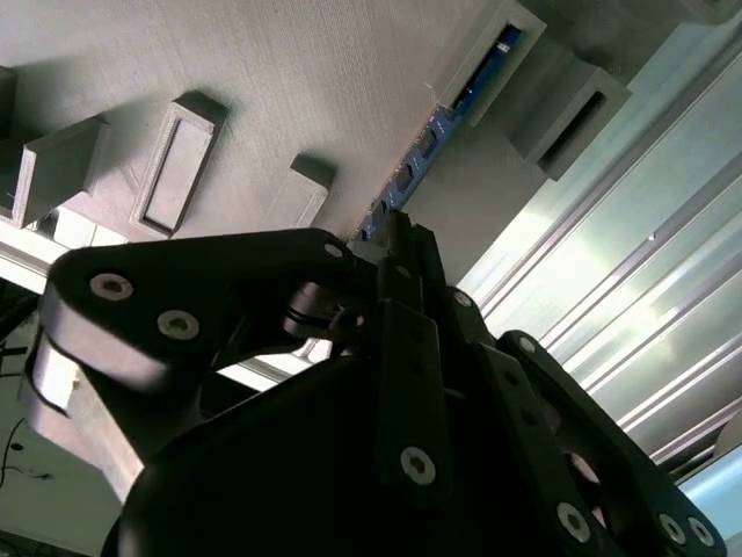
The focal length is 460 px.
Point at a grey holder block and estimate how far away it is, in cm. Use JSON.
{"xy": [194, 118], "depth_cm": 16.4}
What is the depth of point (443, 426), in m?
0.08
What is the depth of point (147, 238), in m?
0.20
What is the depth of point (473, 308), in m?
0.13
